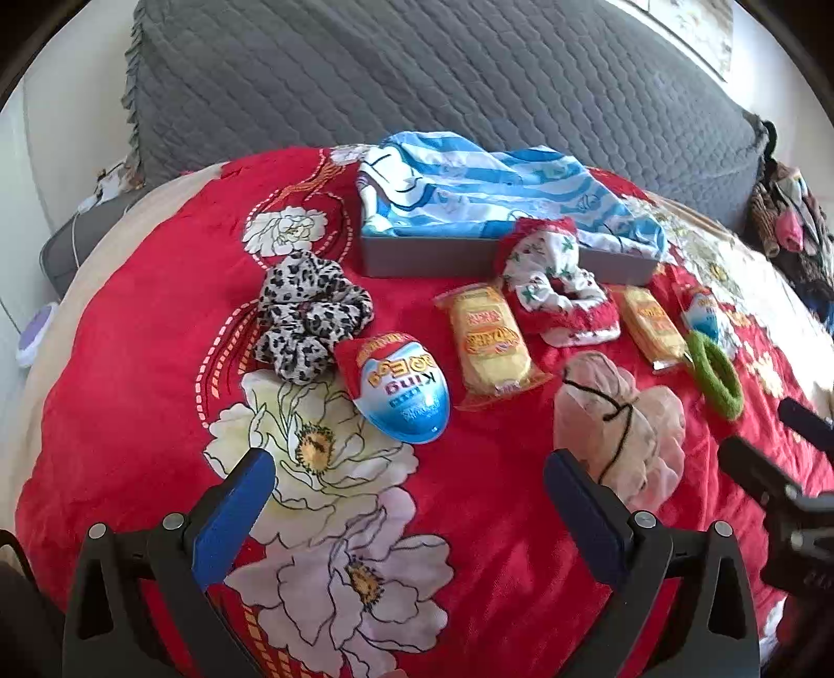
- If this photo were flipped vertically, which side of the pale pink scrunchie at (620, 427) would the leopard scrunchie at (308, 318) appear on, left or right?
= left
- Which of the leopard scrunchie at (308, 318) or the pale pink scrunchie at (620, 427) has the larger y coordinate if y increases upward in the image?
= the leopard scrunchie
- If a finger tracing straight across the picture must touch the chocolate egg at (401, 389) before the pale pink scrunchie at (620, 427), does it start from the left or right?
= left
